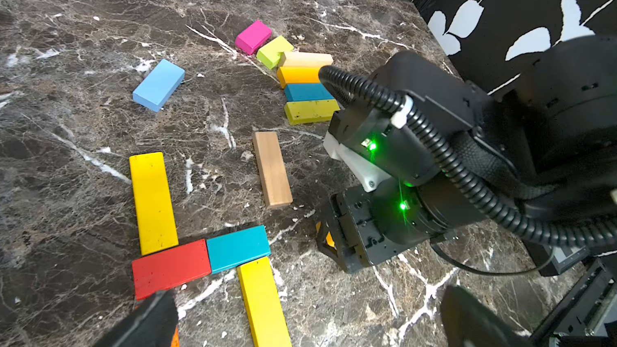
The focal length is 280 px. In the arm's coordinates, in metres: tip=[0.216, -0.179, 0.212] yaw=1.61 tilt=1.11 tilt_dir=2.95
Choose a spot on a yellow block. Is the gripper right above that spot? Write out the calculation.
Yellow block: pixel (153, 203)
Where the gripper would land: (210, 325)
Gap right in the image: about -0.072 m
Gap up in the image: about 0.090 m
Image right, in the arm's axes = (cos(yaw), sin(yaw)) = (cos(1.61), sin(1.61)) = (-0.039, 0.999)
Image up, in the arm's axes = (-sin(yaw), cos(yaw)) = (-0.999, -0.039)
Move = gap right * image right + gap up * image up = -0.072 * (-0.039, 0.999) + 0.090 * (-0.999, -0.039) = (-0.087, -0.075) m
Target = tip + move = (0.216, -0.179) + (-0.087, -0.075) = (0.129, -0.254) m
Length of the move = sqrt((-0.087)^2 + (-0.075)^2) = 0.115 m
Lined up (within 0.02 m)? 0.115 >= 0.02, so no
